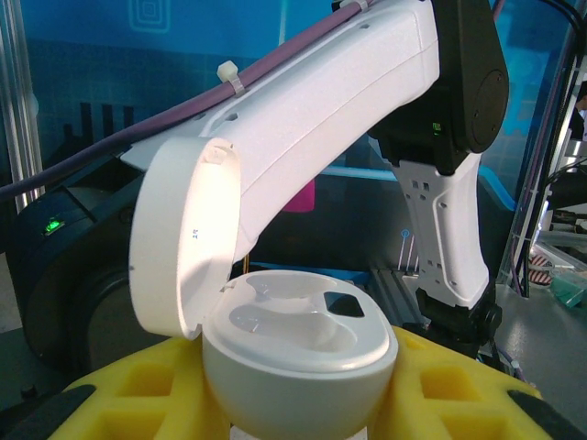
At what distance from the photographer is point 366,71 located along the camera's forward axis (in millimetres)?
190

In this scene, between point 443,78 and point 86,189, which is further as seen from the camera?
point 443,78

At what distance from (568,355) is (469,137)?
0.49 metres

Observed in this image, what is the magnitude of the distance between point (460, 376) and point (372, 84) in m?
0.17

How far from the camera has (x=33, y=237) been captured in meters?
0.13

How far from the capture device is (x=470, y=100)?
0.23 metres

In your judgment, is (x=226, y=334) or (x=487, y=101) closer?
(x=226, y=334)

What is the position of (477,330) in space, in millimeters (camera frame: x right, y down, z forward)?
(215, 130, 414)

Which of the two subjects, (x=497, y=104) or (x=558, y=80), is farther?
(x=558, y=80)

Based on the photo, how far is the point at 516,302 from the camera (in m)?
0.68

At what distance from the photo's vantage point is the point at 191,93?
68.4cm

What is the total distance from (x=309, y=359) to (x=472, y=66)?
0.23m

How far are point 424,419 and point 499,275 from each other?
0.84m

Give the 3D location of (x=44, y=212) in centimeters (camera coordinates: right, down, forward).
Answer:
(-10.0, -0.3, 14.1)

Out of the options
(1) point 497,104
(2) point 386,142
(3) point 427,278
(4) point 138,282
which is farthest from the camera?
(3) point 427,278

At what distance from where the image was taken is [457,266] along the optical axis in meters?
0.36

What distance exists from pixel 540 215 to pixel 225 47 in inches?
27.20

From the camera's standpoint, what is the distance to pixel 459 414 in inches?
2.19

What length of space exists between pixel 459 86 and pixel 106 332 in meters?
0.23

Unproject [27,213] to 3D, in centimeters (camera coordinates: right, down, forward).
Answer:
(-11.4, -0.3, 15.1)

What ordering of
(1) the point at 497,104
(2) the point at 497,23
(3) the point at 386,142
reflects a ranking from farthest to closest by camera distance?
(2) the point at 497,23 > (3) the point at 386,142 > (1) the point at 497,104

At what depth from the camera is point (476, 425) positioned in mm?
56

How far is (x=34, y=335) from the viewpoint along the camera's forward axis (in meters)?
0.11
